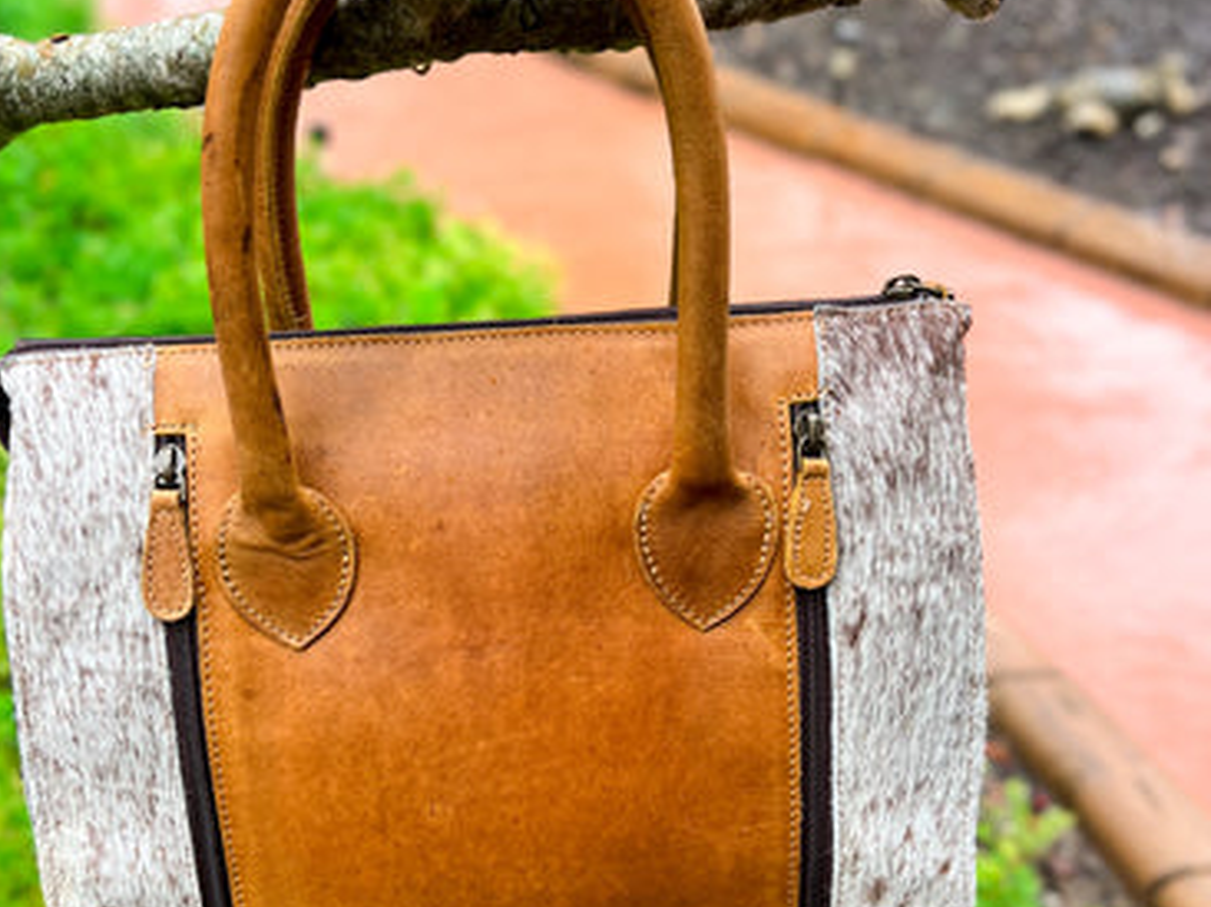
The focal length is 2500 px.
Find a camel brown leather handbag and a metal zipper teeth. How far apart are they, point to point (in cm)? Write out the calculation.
Camel brown leather handbag: at (491, 597), depth ≈ 80.1 cm
Metal zipper teeth: at (481, 329), depth ≈ 80.0 cm
Difference in the image plane ≈ 8.6 cm
Depth difference = 80.1 - 80.0 = 0.1 cm
Distance = √(difference in the image plane² + depth difference²) = √(8.6² + 0.1²) = 8.6 cm
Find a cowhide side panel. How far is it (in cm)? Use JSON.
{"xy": [901, 640], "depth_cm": 82.6}
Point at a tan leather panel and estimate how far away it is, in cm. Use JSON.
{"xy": [501, 683], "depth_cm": 80.8}
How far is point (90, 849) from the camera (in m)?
0.84
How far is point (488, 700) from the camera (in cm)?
80.9
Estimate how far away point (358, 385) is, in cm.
79.8
